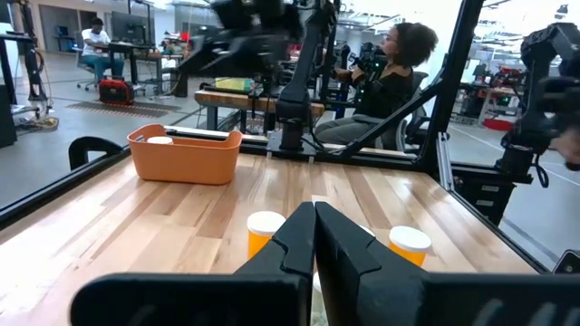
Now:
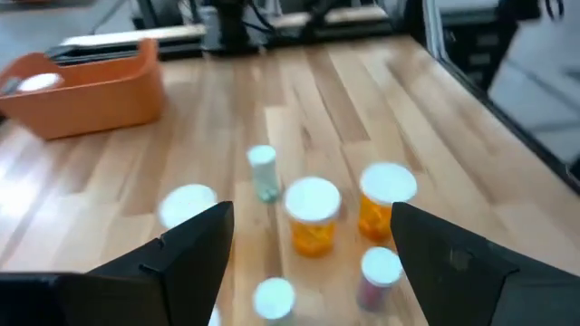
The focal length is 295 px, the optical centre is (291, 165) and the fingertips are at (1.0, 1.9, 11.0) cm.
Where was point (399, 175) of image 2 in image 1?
[419, 235]
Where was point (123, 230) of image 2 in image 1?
[198, 244]
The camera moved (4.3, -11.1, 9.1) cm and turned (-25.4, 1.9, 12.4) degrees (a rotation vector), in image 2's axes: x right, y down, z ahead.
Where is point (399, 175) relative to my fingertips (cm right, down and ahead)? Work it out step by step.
Same point in image 1: (419, 235)
Lens distortion: small
With the camera's turn undone = (419, 235) rotated by (25.4, -1.9, -12.4) degrees = (407, 75)
Shift in y = 75 - 175 = -100 px
Pixels from centre = 75 - 165 = -90 px
Depth = (focal length * move down - pixels from centre * move ahead) / shift = (295 * (-11.1) - (-90) * 9.1) / (-100) = (-3274.5 - (-819)) / (-100) = -2455.5 / (-100) = 24.6 cm
Right of the camera = (x - centre x) * depth / focal length = (399 - 291) * 24.6 / 295 = 9.0 cm
Down from the camera = (y - centre y) * depth / focal length = (175 - 165) * 24.6 / 295 = 0.8 cm
Offset = (right, down, depth) - fingertips = (9.0, 0.8, 24.6) - (1.0, 1.9, 11.0) = (8.0, -1.1, 13.6) cm
Would closing now pinch that exact spot? no
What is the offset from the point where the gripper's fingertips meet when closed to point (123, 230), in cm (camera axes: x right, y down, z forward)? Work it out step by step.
Same point in image 1: (198, 244)
Lens distortion: small
With the camera's turn undone = (198, 244) rotated by (25.4, -1.9, -12.4) degrees = (195, 131)
Shift in y = 131 - 230 = -99 px
Pixels from centre = 131 - 165 = -34 px
Depth = (focal length * move down - pixels from centre * move ahead) / shift = (295 * (-11.1) - (-34) * 9.1) / (-99) = (-3274.5 - (-309.4)) / (-99) = -2965.1 / (-99) = 30.0 cm
Right of the camera ≈ -17.3 cm
Down from the camera ≈ 6.7 cm
Offset = (right, down, depth) - fingertips = (-17.3, 6.7, 30.0) - (1.0, 1.9, 11.0) = (-18.3, 4.8, 19.0) cm
Would closing now pinch that exact spot? no
